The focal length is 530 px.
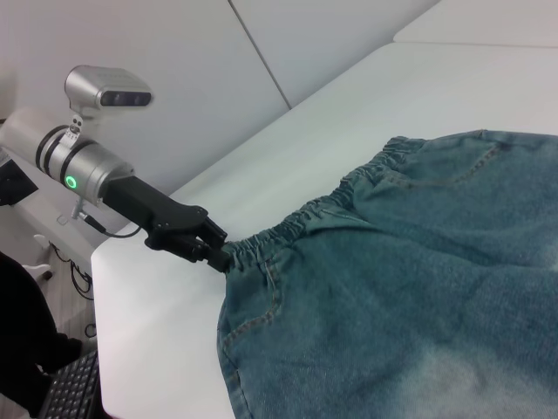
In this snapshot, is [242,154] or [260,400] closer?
[260,400]

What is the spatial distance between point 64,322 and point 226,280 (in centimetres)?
201.2

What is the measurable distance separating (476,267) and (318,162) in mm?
325

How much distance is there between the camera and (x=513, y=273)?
0.35 meters

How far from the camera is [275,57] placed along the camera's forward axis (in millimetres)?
833

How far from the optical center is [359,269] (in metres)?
0.45

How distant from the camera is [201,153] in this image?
853 millimetres

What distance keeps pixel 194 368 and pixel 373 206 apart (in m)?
0.23

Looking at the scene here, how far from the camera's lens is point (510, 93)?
0.56 metres

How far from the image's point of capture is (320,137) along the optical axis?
0.73 metres

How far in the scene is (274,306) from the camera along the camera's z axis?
0.47 meters

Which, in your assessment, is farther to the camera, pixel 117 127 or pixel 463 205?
pixel 117 127

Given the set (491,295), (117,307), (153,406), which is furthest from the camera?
(117,307)

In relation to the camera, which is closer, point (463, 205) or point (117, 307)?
point (463, 205)

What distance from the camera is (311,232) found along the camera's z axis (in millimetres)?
540

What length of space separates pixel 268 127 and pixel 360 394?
0.59 m

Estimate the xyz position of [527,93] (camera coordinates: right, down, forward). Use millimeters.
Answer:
(245, -118, 540)

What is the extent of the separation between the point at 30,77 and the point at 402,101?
0.50m

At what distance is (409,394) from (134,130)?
0.60 meters

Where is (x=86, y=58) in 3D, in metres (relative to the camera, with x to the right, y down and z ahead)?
(-0.272, -0.210, 0.733)

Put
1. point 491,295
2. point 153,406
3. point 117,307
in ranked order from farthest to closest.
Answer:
point 117,307 → point 153,406 → point 491,295

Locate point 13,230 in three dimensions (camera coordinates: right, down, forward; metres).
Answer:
(-1.491, 0.105, 2.930)

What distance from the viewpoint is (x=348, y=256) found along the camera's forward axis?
0.48m
